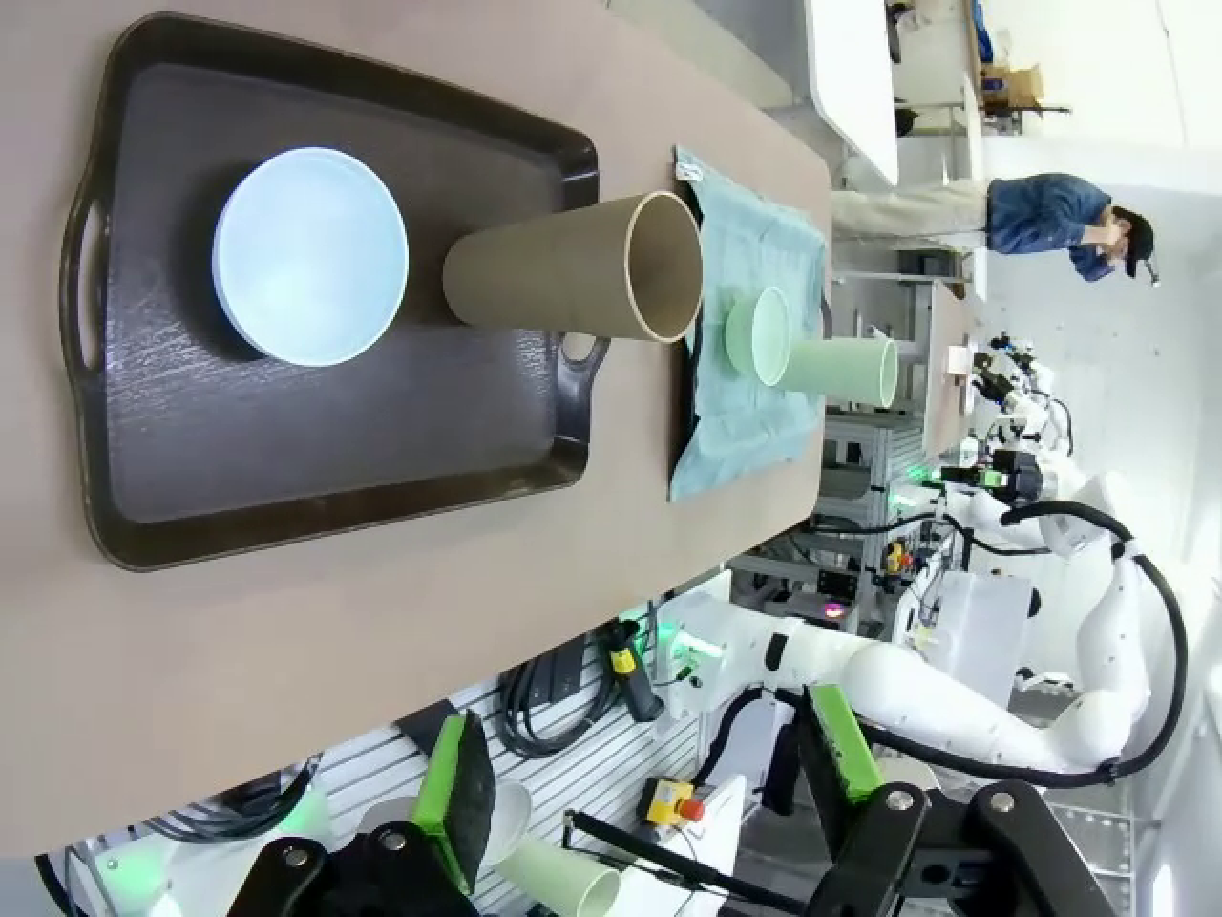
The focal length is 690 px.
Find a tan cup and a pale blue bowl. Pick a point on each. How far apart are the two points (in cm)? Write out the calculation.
Tan cup: at (613, 268), depth ≈ 37.1 cm
Pale blue bowl: at (312, 237), depth ≈ 34.1 cm
Gap in the image plane ≈ 16.5 cm
Depth gap = 37.1 − 34.1 = 3.0 cm
Straight-line distance = √(gap in the image plane² + depth gap²) = √(16.5² + 3.0²) = 16.8 cm
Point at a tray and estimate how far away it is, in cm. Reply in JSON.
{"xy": [218, 447], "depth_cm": 36.2}
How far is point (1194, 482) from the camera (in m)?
3.026
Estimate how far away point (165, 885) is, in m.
0.398
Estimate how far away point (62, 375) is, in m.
0.270
